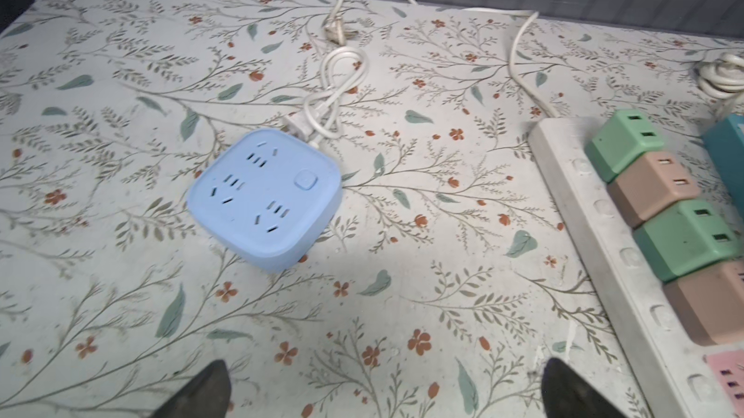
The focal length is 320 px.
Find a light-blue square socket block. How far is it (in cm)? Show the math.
Pixel: (265, 199)
Endpoints: (228, 247), (306, 143)
Span in the image = √((306 − 228)² + (247 − 143)²) = 130 px
Actual span ≈ 9.9 cm
Depth = focal length × actual span ÷ span in the image = 320 × 9.9 ÷ 130 = 24.4 cm
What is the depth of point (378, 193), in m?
0.288
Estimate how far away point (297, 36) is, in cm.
39.6
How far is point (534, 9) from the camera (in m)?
0.510
